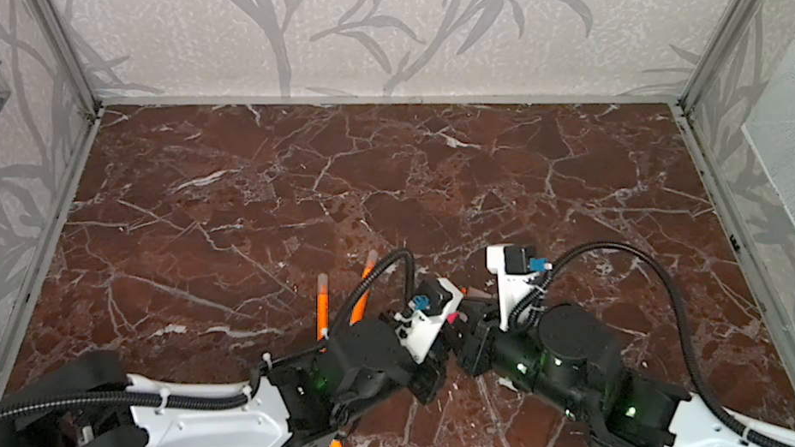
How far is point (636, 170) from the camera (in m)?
1.13
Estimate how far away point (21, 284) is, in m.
1.04
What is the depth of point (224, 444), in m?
0.55
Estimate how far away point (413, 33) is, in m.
1.17
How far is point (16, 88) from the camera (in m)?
1.04
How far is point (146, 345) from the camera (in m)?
0.92
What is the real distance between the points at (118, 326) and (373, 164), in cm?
49.8
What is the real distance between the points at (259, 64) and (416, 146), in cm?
34.5
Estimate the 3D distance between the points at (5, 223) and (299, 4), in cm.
60.2
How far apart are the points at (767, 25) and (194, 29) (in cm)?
99.2
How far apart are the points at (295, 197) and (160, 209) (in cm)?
23.0
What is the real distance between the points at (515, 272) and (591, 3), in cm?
64.6
